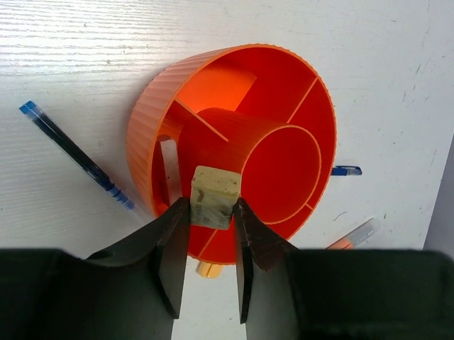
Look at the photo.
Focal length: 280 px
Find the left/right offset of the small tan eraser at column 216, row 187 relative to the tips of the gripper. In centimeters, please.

0.3 cm to the right

